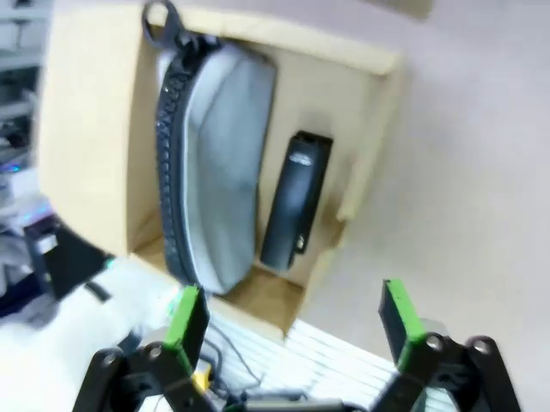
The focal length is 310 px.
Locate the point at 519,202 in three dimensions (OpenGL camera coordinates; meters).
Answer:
(0.211, 0.009, -0.212)

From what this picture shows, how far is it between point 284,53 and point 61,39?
24.3 centimetres

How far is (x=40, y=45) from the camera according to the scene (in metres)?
1.234

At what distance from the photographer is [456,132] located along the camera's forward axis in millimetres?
217

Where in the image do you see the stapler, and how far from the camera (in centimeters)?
[294, 202], 23.7 centimeters

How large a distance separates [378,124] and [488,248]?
0.568 ft

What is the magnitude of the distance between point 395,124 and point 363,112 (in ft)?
0.094

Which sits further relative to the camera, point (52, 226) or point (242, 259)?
point (52, 226)

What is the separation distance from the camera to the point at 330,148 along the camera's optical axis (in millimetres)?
247

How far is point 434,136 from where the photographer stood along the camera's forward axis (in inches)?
8.88

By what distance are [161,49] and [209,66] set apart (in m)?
0.046

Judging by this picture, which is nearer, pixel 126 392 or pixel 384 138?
pixel 126 392

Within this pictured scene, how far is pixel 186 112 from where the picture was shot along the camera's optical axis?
18.6 cm

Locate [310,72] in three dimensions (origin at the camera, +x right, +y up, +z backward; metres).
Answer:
(0.029, 0.116, -0.241)

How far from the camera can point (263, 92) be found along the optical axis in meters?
0.238

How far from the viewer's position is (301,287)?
1.073 ft

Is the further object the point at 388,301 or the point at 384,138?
the point at 384,138

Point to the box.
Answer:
[380,142]

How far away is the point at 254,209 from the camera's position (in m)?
0.301

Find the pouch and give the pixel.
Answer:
(216, 193)
